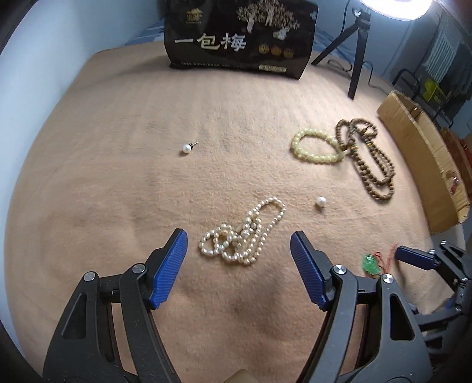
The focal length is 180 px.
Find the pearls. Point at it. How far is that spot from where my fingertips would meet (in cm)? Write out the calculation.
Where the fingertips would meet: pixel (236, 233), depth ≈ 13.1 cm
Pearls: pixel (244, 233), depth ≈ 12.6 cm
Ahead = object depth - fingertip depth = 12.6 - 13.1 = -0.5 cm
Right of the fingertips ≈ 0.6 cm
Down from the fingertips ≈ -0.2 cm
Distance = √(ahead² + right² + down²) = √((-0.5)² + 0.6² + (-0.2)²) = 0.8 cm
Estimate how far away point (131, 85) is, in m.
0.216
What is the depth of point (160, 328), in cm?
9.4
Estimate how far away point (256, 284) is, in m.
0.119
